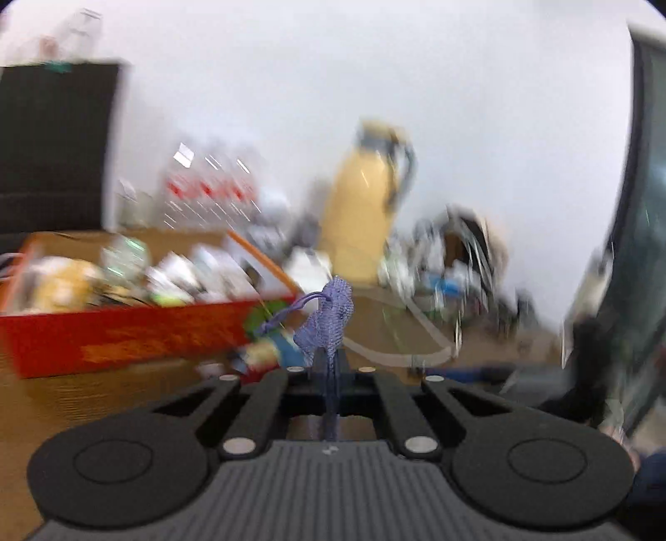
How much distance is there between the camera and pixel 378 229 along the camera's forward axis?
0.580 meters

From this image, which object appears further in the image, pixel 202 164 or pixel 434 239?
pixel 434 239

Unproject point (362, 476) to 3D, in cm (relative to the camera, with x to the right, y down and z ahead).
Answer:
(0.6, 3.7, 5.0)

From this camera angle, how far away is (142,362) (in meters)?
0.255

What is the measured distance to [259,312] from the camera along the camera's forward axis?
321 mm

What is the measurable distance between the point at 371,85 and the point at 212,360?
2.355 ft

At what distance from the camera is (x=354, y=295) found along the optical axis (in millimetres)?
548

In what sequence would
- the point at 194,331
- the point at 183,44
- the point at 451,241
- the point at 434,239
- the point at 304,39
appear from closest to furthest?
the point at 194,331
the point at 183,44
the point at 304,39
the point at 434,239
the point at 451,241

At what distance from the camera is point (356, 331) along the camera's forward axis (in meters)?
0.430

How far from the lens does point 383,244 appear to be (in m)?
0.607

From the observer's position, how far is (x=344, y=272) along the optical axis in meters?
0.597

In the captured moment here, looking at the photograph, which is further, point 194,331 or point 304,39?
point 304,39

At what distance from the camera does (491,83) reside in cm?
92.6

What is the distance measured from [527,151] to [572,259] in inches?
17.07

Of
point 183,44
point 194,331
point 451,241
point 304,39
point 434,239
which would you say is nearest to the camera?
point 194,331

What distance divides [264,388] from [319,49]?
0.713 metres

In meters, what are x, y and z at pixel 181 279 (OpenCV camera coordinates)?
(-0.213, 0.001, 0.407)

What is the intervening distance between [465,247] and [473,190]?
0.435 metres

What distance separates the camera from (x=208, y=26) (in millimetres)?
403

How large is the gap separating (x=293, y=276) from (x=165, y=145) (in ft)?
1.142

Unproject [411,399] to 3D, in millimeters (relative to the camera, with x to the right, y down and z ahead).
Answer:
(22, 33, 79)

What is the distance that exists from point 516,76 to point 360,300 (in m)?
1.127
